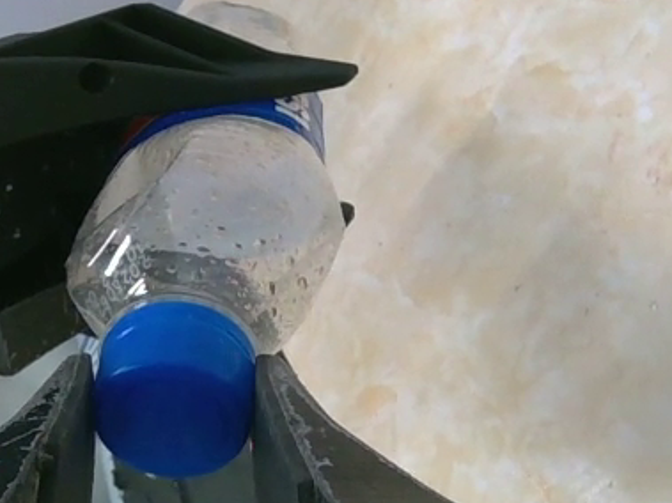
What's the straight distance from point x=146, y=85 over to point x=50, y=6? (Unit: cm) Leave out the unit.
56.1

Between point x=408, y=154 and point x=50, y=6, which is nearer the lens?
point x=408, y=154

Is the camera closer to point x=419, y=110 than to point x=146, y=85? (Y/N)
N.

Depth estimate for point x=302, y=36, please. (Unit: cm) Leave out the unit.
49.4

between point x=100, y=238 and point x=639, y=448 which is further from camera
point x=639, y=448

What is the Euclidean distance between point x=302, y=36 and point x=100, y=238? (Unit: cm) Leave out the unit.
35.0

